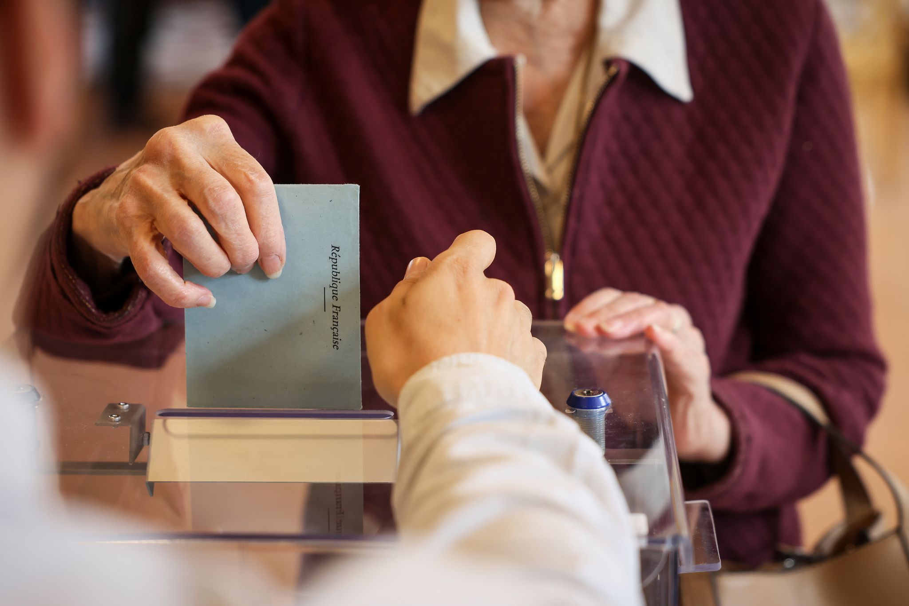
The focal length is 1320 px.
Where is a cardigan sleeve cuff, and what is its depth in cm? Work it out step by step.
Pixel: (77, 285)
Edge pixels: (65, 202), (114, 325)
Apparent span = √((114 − 65)² + (325 − 202)²) = 132 px
Actual span ≈ 7.7 cm
Depth = focal length × actual span / apparent span = 1320 × 7.7 / 132 = 77.0 cm
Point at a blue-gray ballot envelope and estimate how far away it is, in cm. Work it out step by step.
Pixel: (286, 314)
Edge pixels: (236, 407), (356, 185)
Apparent span = √((356 − 236)² + (407 − 185)²) = 252 px
Actual span ≈ 12.7 cm
Depth = focal length × actual span / apparent span = 1320 × 12.7 / 252 = 66.5 cm
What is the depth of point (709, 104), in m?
0.982
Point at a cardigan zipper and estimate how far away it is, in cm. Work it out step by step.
Pixel: (535, 194)
Edge pixels: (522, 56), (553, 307)
Apparent span = √((553 − 522)² + (307 − 56)²) = 253 px
Actual span ≈ 18.1 cm
Depth = focal length × actual span / apparent span = 1320 × 18.1 / 253 = 94.4 cm
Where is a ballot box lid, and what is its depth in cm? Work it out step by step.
Pixel: (317, 457)
Edge pixels: (28, 430), (677, 462)
Apparent span = √((677 − 28)² + (462 − 430)²) = 650 px
Actual span ≈ 32.9 cm
Depth = focal length × actual span / apparent span = 1320 × 32.9 / 650 = 66.8 cm
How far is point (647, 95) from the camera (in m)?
0.970
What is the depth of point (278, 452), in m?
0.670
